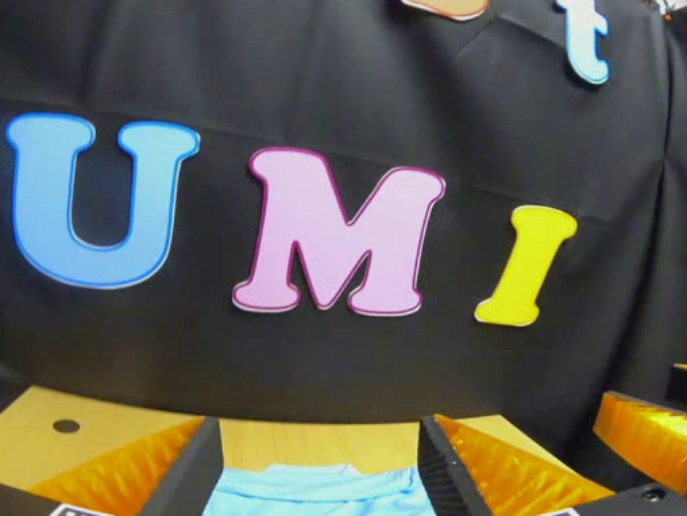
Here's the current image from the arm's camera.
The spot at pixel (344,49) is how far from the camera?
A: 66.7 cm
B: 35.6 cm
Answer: A: 66.7 cm
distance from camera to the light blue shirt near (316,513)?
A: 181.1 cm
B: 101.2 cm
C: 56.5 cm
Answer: C: 56.5 cm
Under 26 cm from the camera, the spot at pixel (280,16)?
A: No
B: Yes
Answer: A: No
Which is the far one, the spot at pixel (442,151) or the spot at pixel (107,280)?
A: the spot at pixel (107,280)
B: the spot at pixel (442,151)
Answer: B: the spot at pixel (442,151)
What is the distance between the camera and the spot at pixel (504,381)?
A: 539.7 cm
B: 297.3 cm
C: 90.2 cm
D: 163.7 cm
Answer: C: 90.2 cm
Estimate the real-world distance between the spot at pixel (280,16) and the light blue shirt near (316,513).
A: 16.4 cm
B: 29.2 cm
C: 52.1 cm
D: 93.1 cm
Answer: D: 93.1 cm
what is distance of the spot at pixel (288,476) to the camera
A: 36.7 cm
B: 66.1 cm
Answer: B: 66.1 cm
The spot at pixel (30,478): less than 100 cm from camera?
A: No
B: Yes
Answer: B: Yes
